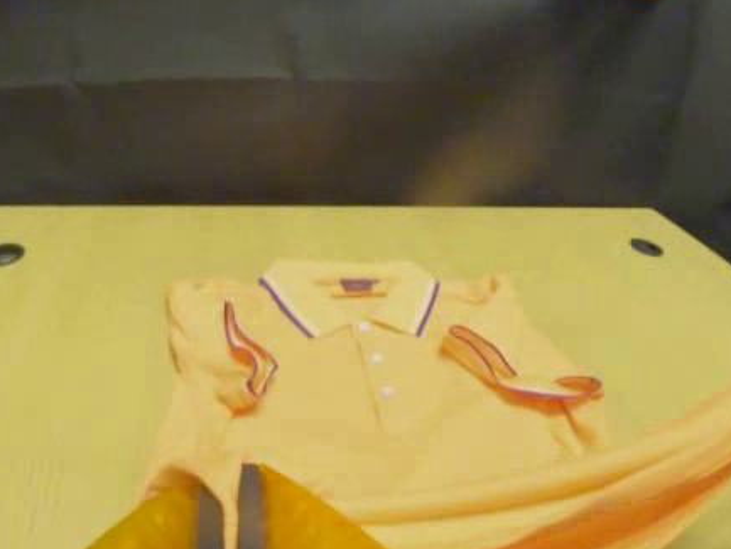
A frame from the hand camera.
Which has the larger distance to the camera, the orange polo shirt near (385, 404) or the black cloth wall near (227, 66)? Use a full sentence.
Checking the orange polo shirt near (385, 404) against the black cloth wall near (227, 66), the farther from the camera turns out to be the black cloth wall.
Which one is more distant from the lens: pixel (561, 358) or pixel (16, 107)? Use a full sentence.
Between pixel (561, 358) and pixel (16, 107), the greater distance from the camera belongs to pixel (16, 107).
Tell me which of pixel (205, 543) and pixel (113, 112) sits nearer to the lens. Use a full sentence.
Comparing how far pixel (205, 543) and pixel (113, 112) are from the camera, the nearer is pixel (205, 543).
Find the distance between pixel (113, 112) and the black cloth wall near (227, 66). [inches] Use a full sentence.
The distance separating pixel (113, 112) and the black cloth wall near (227, 66) is roughly 7.0 inches.
